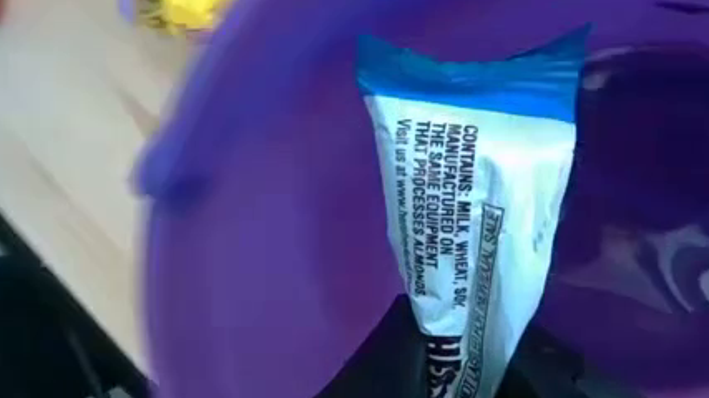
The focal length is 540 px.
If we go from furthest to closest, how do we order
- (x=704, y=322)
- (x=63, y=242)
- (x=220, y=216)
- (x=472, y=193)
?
(x=63, y=242), (x=704, y=322), (x=220, y=216), (x=472, y=193)

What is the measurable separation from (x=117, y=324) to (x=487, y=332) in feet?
0.858

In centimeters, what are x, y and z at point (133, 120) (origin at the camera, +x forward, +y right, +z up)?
(25.3, -9.7, 3.5)

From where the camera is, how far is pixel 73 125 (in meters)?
0.273

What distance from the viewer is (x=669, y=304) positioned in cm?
15.2

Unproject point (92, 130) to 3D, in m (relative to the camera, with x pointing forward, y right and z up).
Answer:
(0.268, -0.122, 0.032)

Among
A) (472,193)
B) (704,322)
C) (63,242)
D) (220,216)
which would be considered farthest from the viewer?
(63,242)

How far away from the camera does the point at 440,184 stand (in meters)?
0.075

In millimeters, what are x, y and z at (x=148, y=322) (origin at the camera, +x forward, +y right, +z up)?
(100, -37, -22)

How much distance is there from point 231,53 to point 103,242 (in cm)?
23.0

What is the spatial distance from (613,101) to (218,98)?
0.372ft

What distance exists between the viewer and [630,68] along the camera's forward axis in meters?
0.142

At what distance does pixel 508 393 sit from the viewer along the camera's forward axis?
2.92 inches

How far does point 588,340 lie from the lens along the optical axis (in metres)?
0.165

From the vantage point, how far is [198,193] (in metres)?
0.098

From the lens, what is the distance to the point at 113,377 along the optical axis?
29.9 centimetres

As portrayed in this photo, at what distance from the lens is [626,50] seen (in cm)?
13.8

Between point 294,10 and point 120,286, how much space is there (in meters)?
0.241

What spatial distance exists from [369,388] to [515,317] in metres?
0.025

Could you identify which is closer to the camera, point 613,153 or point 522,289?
point 522,289

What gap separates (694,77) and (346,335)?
0.113 m

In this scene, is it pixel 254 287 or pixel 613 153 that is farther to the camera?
pixel 613 153

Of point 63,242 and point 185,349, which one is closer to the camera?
point 185,349
